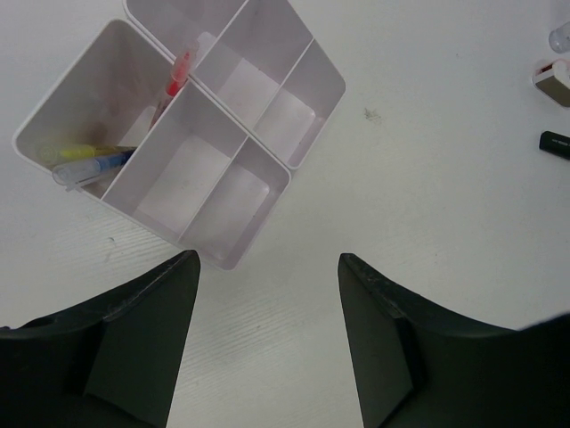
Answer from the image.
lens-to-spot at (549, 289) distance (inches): 16.8
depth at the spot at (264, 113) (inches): 13.2
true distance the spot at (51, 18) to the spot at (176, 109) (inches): 7.2
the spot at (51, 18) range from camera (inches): 12.0
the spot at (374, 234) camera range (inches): 14.7
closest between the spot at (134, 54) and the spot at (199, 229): spot at (134, 54)
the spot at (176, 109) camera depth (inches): 9.2
